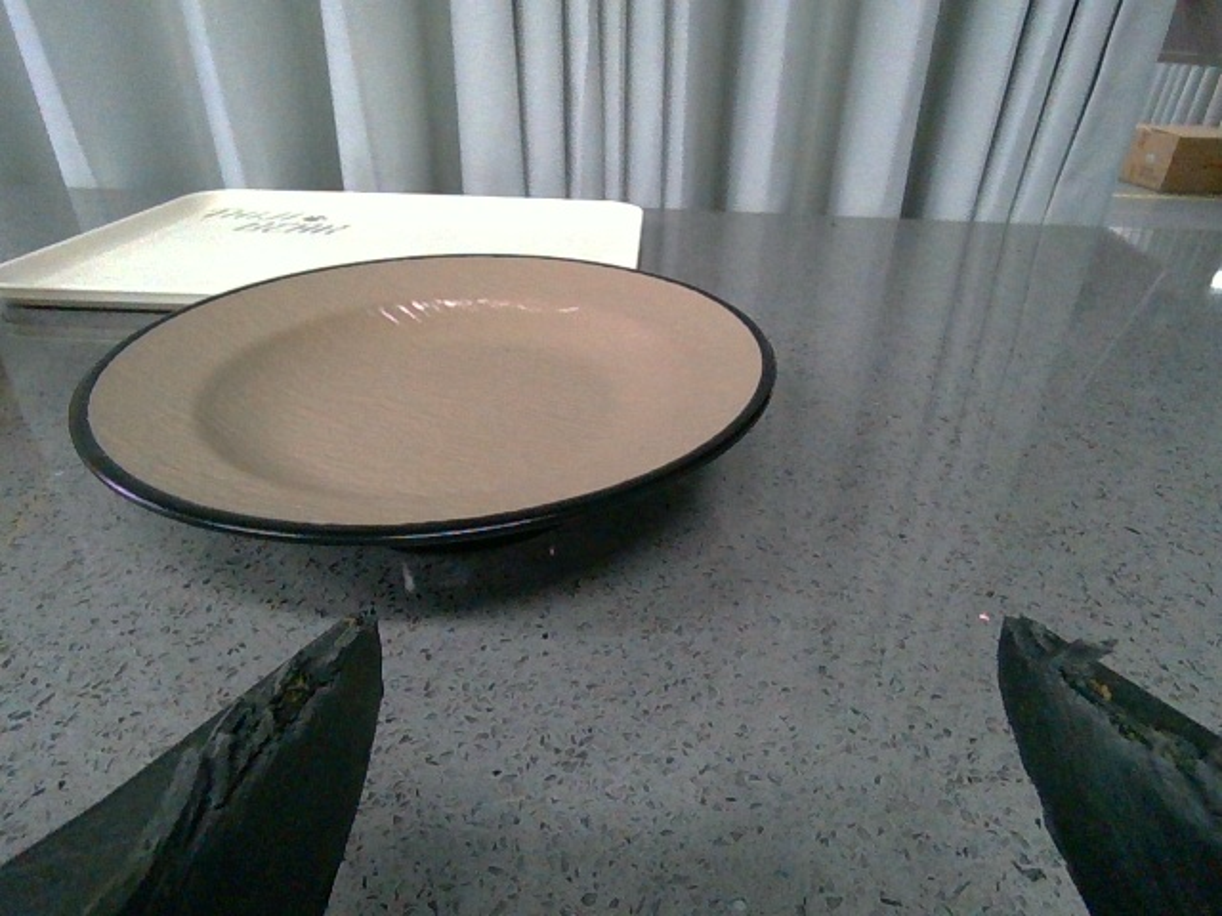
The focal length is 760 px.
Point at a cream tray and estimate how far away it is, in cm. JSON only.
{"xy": [153, 249], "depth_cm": 54.4}
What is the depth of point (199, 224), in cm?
60.7
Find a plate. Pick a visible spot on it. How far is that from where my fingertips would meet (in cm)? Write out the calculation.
Where the fingertips would meet: pixel (671, 638), depth ≈ 10.0 cm
Plate: pixel (419, 380), depth ≈ 30.3 cm
Forward = object depth − fingertip depth = 30.3 − 10.0 = 20.3 cm
Right of the fingertips ≈ -8.5 cm
Down from the fingertips ≈ -5.7 cm
Distance = √(forward² + right² + down²) = √(20.3² + (-8.5)² + (-5.7)²) = 22.7 cm
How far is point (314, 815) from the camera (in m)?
0.082
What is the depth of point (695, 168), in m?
0.682
